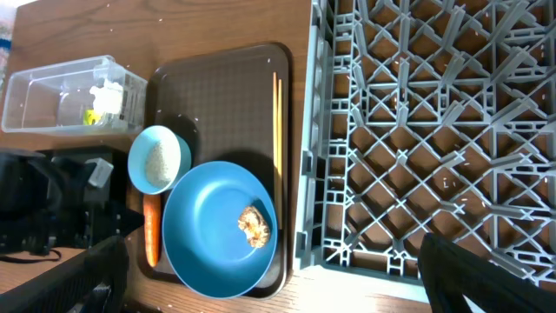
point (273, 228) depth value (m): 0.424
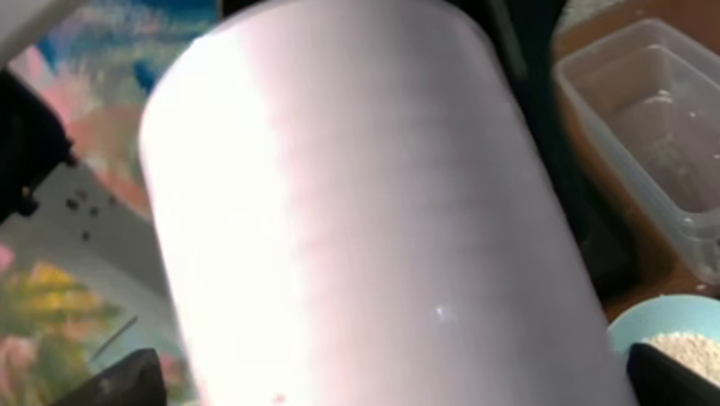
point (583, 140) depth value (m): 0.677
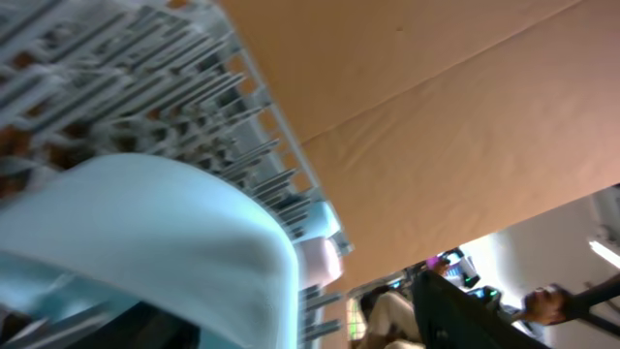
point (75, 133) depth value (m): 0.245
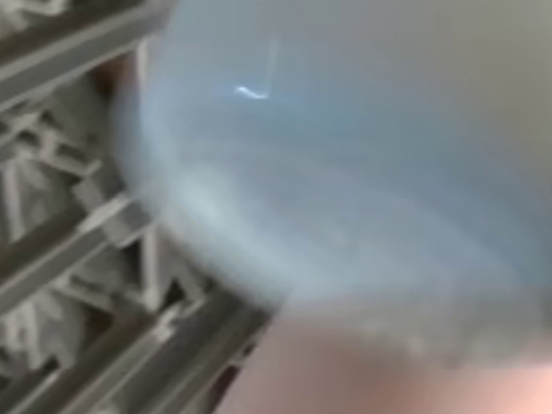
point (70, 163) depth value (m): 0.262
